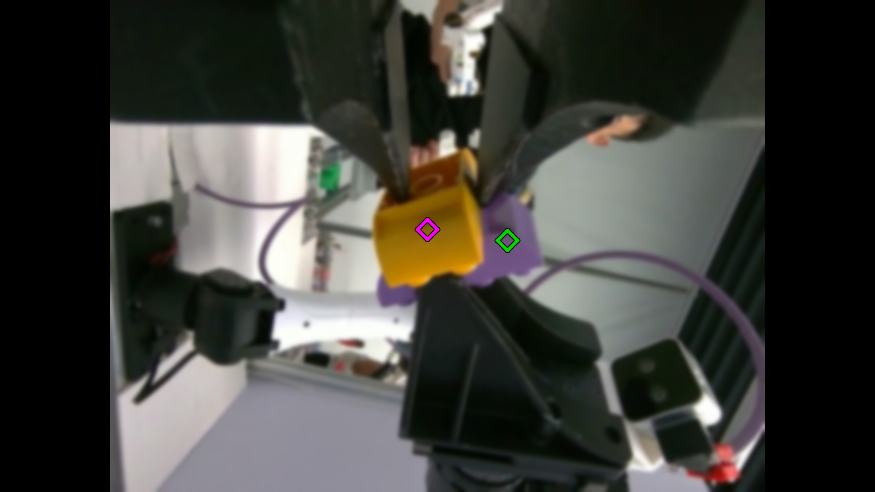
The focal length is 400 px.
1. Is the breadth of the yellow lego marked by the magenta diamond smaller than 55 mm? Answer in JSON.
{"answer": true}
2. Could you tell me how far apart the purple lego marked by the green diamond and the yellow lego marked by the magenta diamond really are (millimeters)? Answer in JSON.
{"answer_mm": 29}
